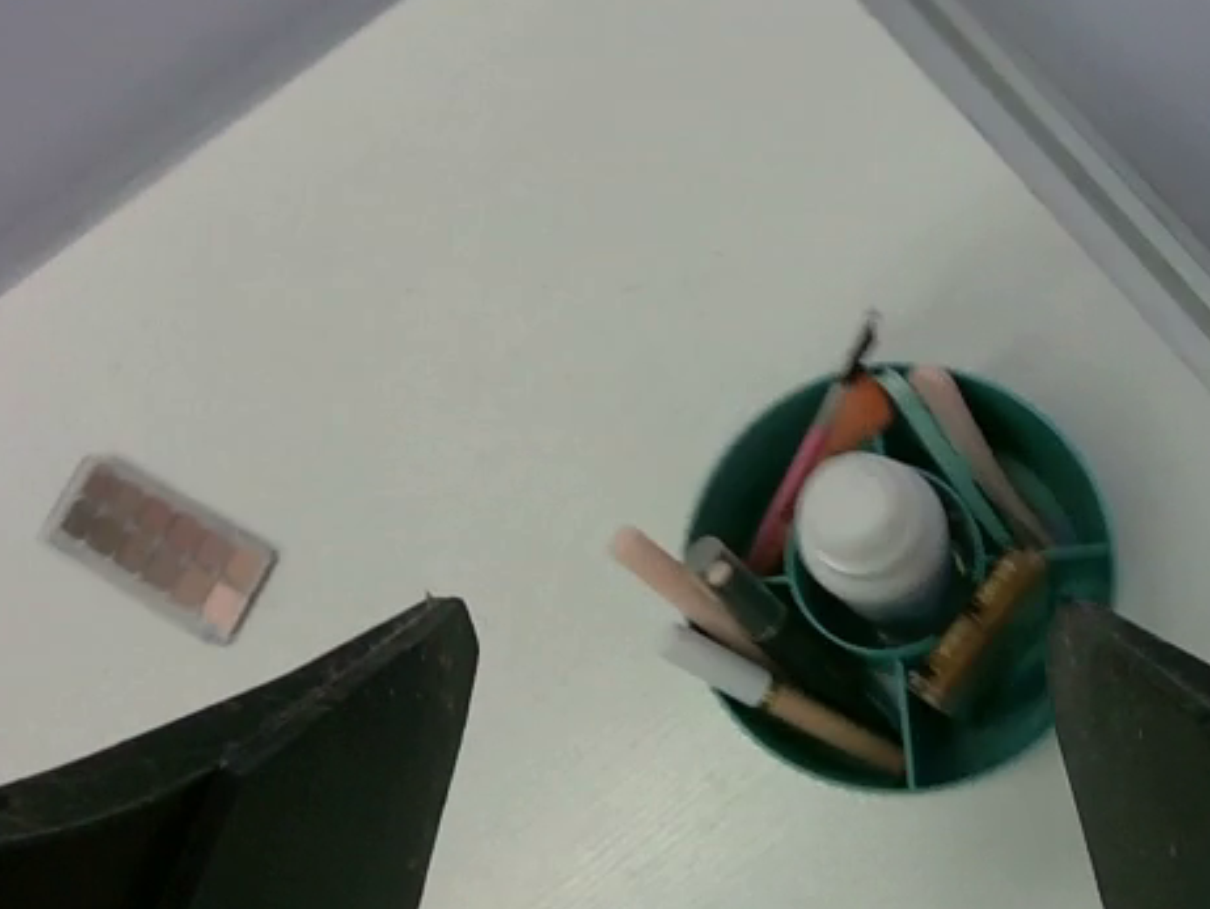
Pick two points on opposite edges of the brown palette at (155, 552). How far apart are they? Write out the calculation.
Real size: about 5.5 cm
Endpoints: (132, 593), (188, 498)
Size in the image = sqrt((188 - 132)^2 + (593 - 498)^2) = 110 px
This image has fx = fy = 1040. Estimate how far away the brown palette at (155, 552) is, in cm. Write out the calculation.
Distance from the camera = focal length * real size / size in the image = 1040 * 5.5 / 110 = 52.0 cm
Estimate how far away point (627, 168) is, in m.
0.517
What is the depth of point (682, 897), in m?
0.427
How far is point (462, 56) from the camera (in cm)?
55.6
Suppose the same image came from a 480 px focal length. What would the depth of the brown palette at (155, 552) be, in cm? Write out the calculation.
Distance from the camera = focal length * real size / size in the image = 480 * 5.5 / 110 = 24.0 cm
